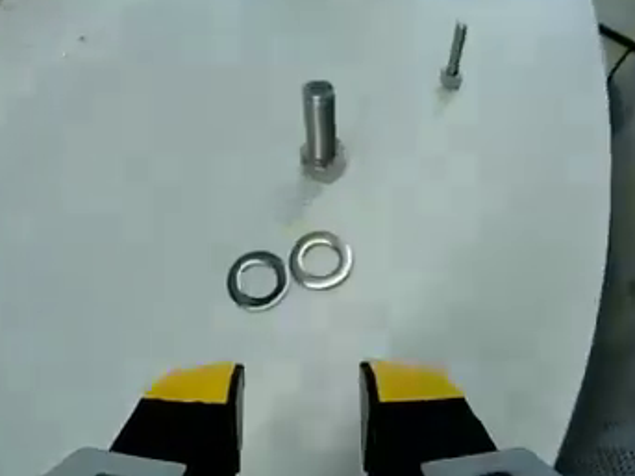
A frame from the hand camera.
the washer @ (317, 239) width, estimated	1.5 inches
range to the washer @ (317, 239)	9.4 inches
